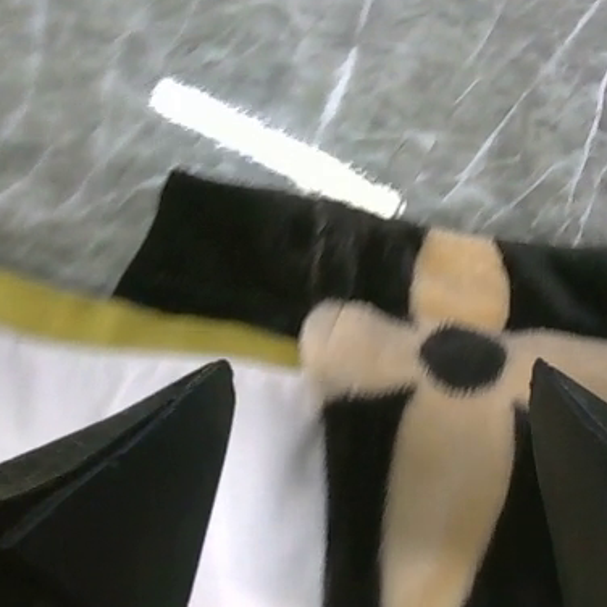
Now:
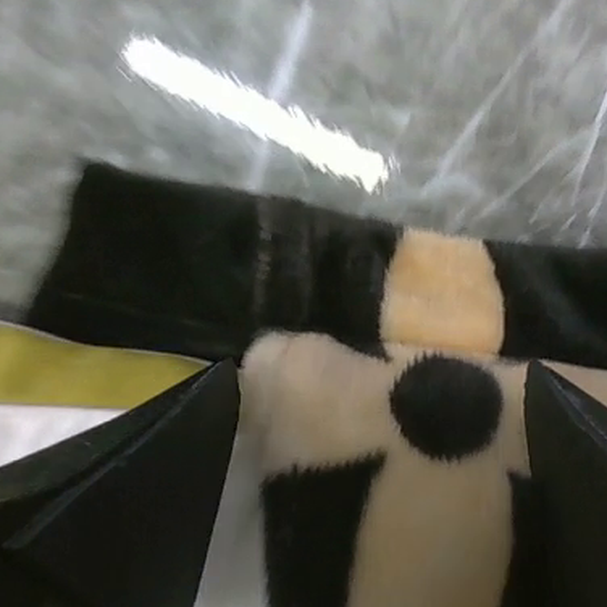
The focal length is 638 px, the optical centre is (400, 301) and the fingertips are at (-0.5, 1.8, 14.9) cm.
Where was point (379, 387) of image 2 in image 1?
[410, 342]
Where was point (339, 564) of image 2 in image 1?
[381, 462]
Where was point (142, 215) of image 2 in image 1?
[216, 213]
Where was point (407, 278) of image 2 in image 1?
[432, 266]
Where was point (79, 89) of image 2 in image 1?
[165, 113]
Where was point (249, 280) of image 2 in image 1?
[306, 264]
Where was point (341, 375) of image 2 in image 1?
[381, 332]
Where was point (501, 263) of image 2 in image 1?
[508, 258]
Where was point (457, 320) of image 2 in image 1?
[472, 299]
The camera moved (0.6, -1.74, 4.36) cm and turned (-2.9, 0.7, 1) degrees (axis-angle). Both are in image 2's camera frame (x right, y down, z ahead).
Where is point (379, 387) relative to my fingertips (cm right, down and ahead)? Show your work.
Match in image 1: (410, 342)
Lens distortion: small
Without the rotation = (410, 342) rotated by (2.9, -0.7, -1) degrees = (403, 310)
Disparity in y = 310 − 387 = -77 px
Pixels from centre = 310 − 301 = 9 px
Depth = (focal length × move down − pixels from centre × move ahead) / disparity = (638 × (-1.74) − 9 × 4.36) / (-77) = (-1110.12 − 39.24) / (-77) = -1149.36 / (-77) = 14.9 cm
Right of the camera = (x − centre x) × depth / focal length = (379 − 400) × 14.9 / 638 = -0.5 cm
Down from the camera = (y − centre y) × depth / focal length = (387 − 301) × 14.9 / 638 = 2.0 cm
From the fingertips = (right, down, depth) − fingertips = (-0.5, 2.0, 14.9) − (-0.5, 1.8, 14.9) = (0.0, 0.2, 0.0) cm
If I closed now, would that point be between the fingertips? yes
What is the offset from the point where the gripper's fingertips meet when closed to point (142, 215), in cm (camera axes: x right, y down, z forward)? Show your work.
Match in image 1: (216, 213)
Lens distortion: small
Without the rotation = (216, 213) rotated by (2.9, -0.7, -1) degrees = (204, 183)
Disparity in x = 204 − 142 = 62 px
Pixels from centre = 204 − 400 = -196 px
Depth = (focal length × move right − pixels from centre × move ahead) / disparity = (638 × 0.6 − (-196) × 4.36) / 62 = (382.8 − (-854.56)) / 62 = 1237.36 / 62 = 20.0 cm
Right of the camera = (x − centre x) × depth / focal length = (142 − 400) × 20.0 / 638 = -8.1 cm
Down from the camera = (y − centre y) × depth / focal length = (215 − 301) × 20.0 / 638 = -2.7 cm
From the fingertips = (right, down, depth) − fingertips = (-8.1, -2.7, 20.0) − (-0.5, 1.8, 14.9) = (-7.6, -4.5, 5.1) cm
If I closed now, would that point be between the fingertips? no
